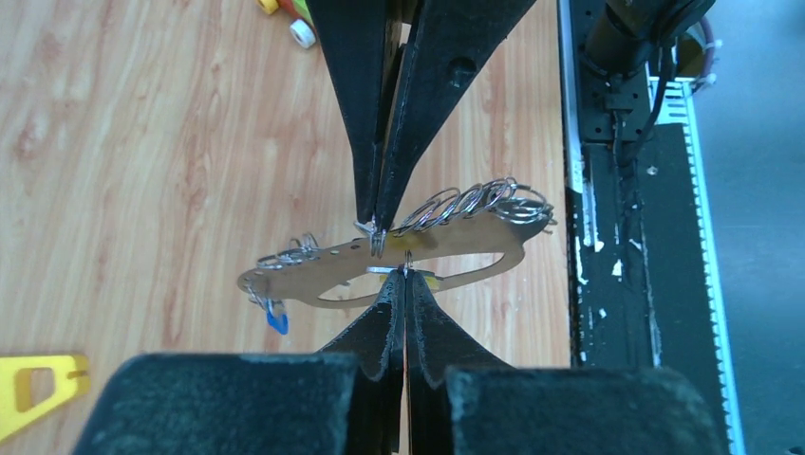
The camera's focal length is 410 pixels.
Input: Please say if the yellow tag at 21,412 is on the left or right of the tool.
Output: left
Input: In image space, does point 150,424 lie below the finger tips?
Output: yes
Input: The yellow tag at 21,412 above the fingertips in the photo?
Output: no
